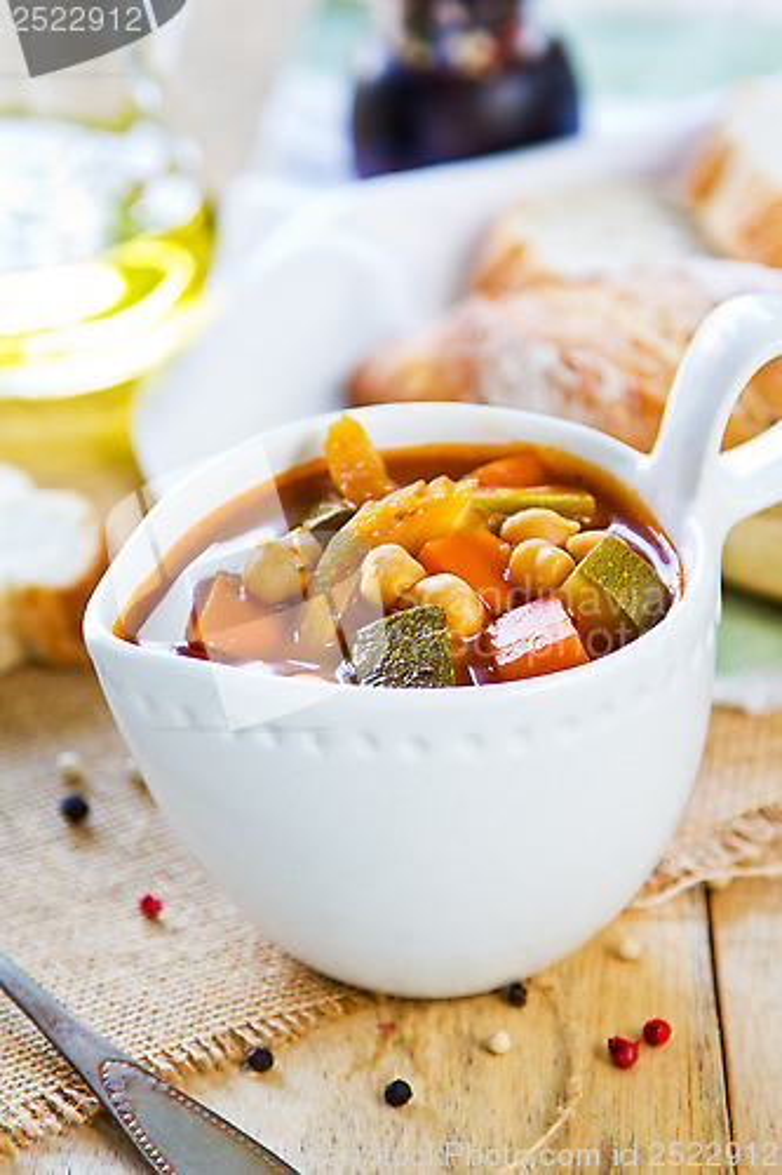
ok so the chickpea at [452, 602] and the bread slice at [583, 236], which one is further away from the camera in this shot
bread slice
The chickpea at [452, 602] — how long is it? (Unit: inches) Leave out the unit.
0.5
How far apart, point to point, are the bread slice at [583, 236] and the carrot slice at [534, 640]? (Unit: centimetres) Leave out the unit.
26.8
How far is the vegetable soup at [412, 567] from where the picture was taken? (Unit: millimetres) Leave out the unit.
372
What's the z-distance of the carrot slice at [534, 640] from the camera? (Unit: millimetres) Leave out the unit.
358
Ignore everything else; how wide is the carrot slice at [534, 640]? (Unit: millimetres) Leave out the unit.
15
